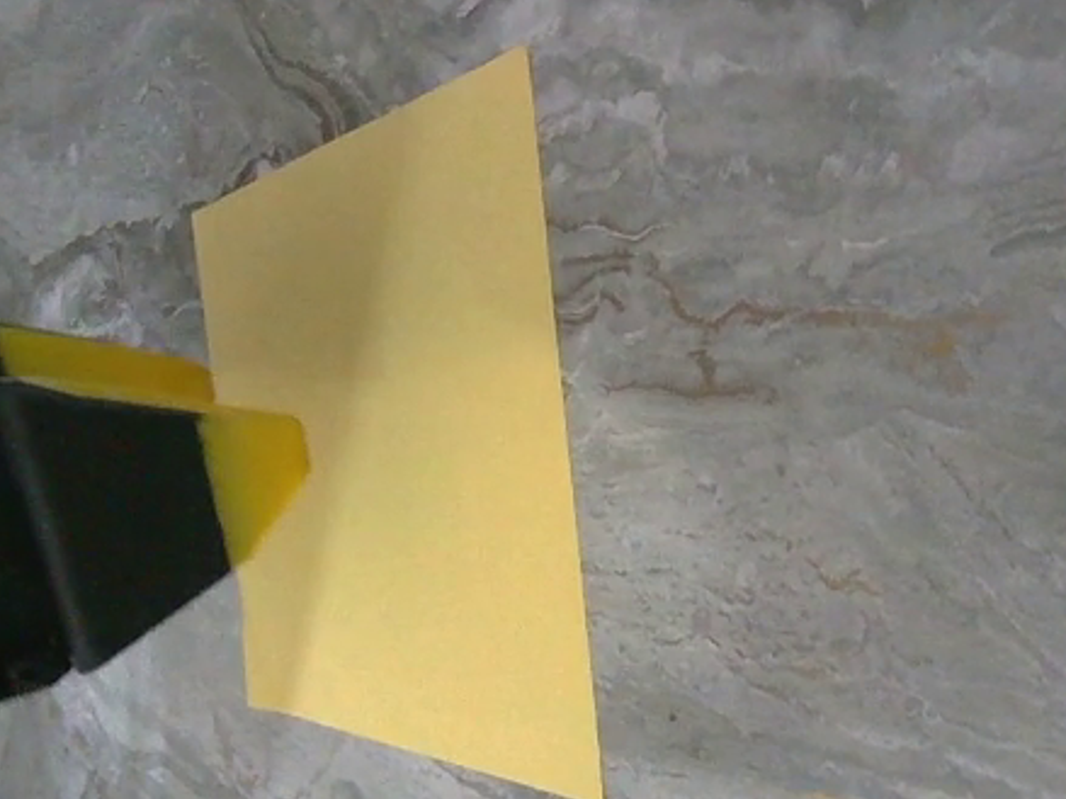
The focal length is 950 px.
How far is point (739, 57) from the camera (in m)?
0.187
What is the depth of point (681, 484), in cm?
21.2
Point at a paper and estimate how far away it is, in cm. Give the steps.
Pixel: (377, 285)
Endpoints: (360, 129), (423, 752)
Apparent span = √((423 - 360)² + (752 - 129)²) = 626 px
True span ≈ 18.9 cm
Depth = focal length × true span / apparent span = 950 × 18.9 / 626 = 28.7 cm
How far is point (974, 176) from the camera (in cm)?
15.9
